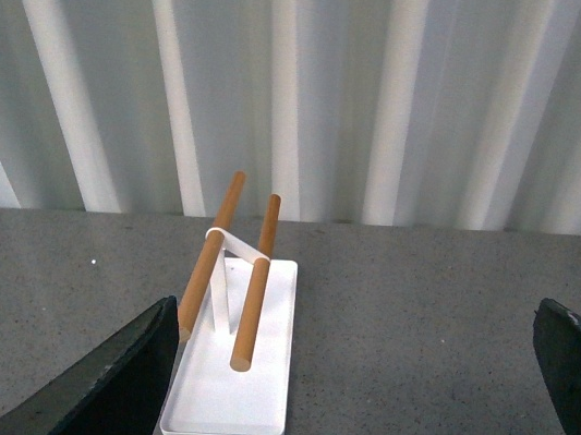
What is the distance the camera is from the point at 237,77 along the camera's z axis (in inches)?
24.11

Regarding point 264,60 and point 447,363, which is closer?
point 447,363

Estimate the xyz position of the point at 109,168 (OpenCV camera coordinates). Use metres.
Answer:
(-0.266, -0.072, 0.655)

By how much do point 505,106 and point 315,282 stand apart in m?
0.348

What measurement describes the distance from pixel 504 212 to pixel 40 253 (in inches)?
26.72

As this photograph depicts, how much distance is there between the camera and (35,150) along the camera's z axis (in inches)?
27.10

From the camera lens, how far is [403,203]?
0.667 meters

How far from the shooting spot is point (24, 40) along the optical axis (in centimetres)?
59.6

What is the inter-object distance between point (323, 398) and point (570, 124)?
1.727 ft

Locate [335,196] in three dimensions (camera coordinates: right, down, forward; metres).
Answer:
(0.073, -0.034, 0.708)

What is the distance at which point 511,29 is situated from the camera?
0.537 meters

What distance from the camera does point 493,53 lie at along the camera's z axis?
1.842 ft

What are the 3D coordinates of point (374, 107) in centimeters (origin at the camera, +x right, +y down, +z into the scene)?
(11.8, -15.4, 60.7)

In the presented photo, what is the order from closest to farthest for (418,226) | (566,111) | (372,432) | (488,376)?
(372,432), (488,376), (566,111), (418,226)

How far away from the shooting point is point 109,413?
73mm

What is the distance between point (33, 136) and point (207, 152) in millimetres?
276

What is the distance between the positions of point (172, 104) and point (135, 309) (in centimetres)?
26.9

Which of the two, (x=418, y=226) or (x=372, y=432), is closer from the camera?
(x=372, y=432)

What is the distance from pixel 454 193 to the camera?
2.250 ft

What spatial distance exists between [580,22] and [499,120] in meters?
0.147

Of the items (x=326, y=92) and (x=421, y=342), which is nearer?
(x=421, y=342)

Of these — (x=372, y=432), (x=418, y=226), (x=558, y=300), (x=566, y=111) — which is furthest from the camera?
(x=418, y=226)

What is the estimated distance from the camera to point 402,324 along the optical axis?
0.492 meters
